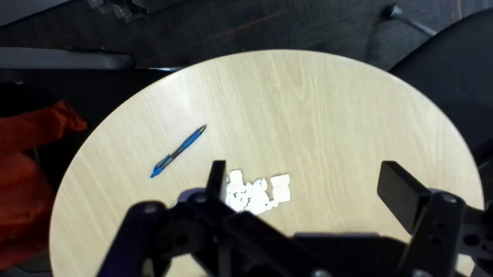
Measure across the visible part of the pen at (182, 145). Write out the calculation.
True size ≈ 14.6 cm
Opposite edges: (150, 175), (205, 125)
Apparent size = √((205 - 150)² + (175 - 125)²) = 74 px
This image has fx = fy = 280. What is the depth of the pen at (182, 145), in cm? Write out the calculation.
Depth = focal length × true size / apparent size = 280 × 14.6 / 74 = 55.2 cm
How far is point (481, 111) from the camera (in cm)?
83.8
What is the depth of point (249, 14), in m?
1.258
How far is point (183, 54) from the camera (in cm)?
128.9
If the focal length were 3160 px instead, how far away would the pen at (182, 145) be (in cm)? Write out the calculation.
Depth = focal length × true size / apparent size = 3160 × 14.6 / 74 = 623.5 cm
